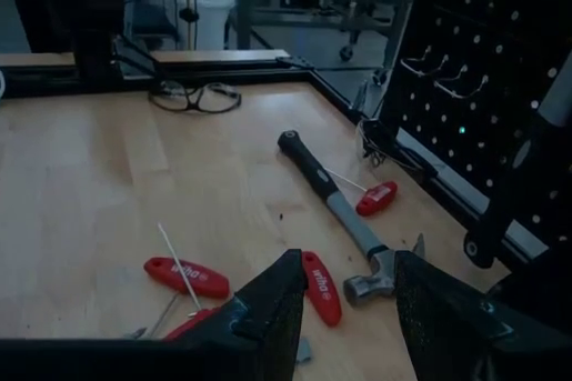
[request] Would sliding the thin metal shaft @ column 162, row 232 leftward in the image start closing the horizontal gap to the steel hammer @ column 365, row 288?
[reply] No.
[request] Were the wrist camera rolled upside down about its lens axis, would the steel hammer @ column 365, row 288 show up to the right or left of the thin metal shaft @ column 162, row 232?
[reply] Left.
